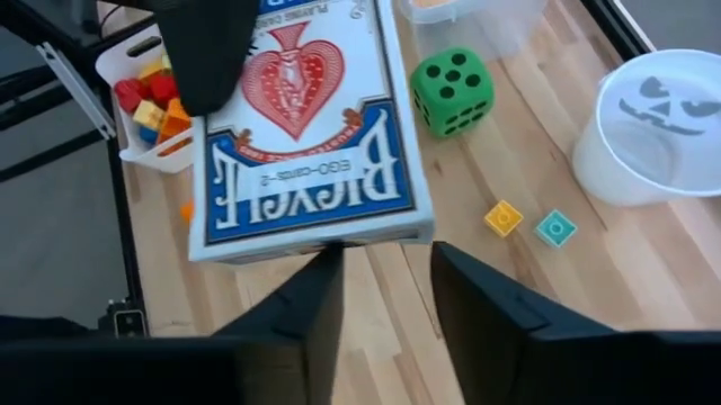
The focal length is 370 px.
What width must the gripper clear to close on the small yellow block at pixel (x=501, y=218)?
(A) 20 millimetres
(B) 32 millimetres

B

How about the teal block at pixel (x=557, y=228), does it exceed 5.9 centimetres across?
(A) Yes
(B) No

B

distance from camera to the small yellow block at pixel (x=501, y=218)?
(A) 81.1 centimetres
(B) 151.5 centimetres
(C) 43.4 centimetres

C

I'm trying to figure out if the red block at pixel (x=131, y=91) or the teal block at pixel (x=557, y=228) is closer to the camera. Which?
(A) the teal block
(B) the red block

A

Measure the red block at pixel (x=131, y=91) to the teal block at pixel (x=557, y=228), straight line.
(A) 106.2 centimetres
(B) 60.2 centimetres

B

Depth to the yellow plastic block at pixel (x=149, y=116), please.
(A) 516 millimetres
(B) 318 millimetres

A

